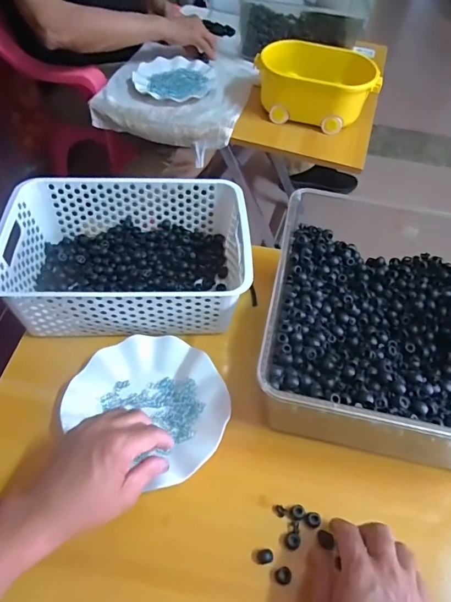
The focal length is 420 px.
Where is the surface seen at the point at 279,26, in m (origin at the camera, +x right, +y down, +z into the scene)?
(0.145, -0.742, 1.142)

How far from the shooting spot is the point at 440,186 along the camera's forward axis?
1.51 m

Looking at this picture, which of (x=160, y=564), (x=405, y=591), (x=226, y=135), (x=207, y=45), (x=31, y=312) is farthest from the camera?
(x=207, y=45)

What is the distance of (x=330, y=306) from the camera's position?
541 millimetres

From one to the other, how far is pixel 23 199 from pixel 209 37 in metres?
0.66

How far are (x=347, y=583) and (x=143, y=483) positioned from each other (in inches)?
7.66

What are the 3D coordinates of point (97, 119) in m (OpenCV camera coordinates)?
(-0.276, -0.390, 0.907)

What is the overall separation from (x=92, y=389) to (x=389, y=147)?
1.71 m

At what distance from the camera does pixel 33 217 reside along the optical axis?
23.49 inches

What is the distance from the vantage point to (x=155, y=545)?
425 mm

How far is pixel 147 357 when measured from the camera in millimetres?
541

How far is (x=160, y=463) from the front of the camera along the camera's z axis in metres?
0.41

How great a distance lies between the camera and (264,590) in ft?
1.34

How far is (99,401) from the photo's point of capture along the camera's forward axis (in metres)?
0.51

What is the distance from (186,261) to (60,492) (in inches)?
14.21

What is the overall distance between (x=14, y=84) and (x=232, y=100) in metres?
0.86

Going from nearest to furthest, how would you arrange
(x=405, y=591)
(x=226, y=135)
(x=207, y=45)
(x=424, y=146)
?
(x=405, y=591) < (x=226, y=135) < (x=207, y=45) < (x=424, y=146)

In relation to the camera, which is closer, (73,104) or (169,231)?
(169,231)

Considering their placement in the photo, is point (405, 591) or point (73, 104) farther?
point (73, 104)

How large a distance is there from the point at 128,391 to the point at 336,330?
0.867 feet

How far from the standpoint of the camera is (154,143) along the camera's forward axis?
0.95 m

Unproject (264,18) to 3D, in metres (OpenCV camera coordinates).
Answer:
(0.104, -0.756, 1.131)

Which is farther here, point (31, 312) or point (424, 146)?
point (424, 146)
